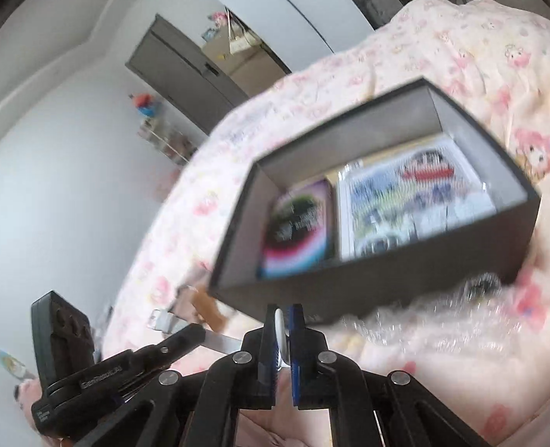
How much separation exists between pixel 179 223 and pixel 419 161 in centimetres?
68.3

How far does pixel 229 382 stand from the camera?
62 millimetres

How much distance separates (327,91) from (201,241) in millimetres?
523

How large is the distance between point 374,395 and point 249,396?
0.041m

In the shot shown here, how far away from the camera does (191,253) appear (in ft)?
1.700

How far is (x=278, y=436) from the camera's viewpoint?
0.533 ft

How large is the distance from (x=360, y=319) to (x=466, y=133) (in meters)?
0.216

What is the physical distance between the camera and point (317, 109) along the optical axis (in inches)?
21.76

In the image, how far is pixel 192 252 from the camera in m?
0.521

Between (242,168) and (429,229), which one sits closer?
(429,229)

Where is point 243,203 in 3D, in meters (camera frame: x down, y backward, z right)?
(-0.027, -0.320, -0.042)

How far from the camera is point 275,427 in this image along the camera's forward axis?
0.569 ft

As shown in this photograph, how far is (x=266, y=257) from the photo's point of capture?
0.972 ft

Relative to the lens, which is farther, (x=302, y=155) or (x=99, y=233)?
(x=99, y=233)

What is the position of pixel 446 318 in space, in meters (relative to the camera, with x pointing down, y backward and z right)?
(0.070, -0.141, 0.133)

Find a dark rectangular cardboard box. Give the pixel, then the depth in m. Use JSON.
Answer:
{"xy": [382, 289], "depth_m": 0.165}

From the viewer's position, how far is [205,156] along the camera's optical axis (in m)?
1.096

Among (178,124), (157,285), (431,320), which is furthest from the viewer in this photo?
(178,124)

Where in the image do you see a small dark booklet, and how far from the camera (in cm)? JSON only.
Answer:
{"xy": [297, 230], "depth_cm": 28.7}
